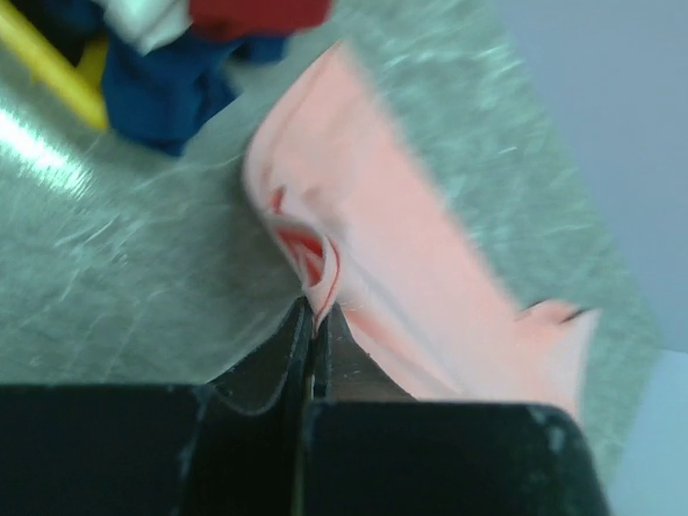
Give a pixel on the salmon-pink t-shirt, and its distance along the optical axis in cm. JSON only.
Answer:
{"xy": [399, 265], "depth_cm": 43.7}

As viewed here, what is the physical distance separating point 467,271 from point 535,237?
140 mm

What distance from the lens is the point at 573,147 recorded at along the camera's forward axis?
1.952 feet

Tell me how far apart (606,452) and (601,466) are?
0.079 feet

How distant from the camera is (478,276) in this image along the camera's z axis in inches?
20.13

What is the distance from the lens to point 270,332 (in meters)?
0.363

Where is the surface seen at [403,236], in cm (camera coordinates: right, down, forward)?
(5.7, -2.1, 43.9)

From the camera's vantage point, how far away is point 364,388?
3.10 inches

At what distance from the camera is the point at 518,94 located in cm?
53.4

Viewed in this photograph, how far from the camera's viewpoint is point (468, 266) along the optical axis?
50.0cm

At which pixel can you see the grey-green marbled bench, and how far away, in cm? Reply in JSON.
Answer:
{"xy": [108, 277], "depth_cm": 28.9}

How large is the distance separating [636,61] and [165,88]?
1.530 feet

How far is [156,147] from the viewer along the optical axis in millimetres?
244

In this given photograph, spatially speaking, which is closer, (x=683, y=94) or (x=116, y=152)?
(x=116, y=152)

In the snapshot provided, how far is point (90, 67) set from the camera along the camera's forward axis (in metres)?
0.238

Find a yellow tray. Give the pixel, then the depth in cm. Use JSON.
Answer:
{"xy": [38, 56], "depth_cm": 20.8}

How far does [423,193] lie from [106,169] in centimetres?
28.3

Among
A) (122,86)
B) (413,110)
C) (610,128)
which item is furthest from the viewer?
(610,128)

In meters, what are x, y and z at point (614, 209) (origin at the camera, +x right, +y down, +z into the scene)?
(0.387, -0.069, 0.651)

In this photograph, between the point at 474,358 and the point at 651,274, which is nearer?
the point at 474,358
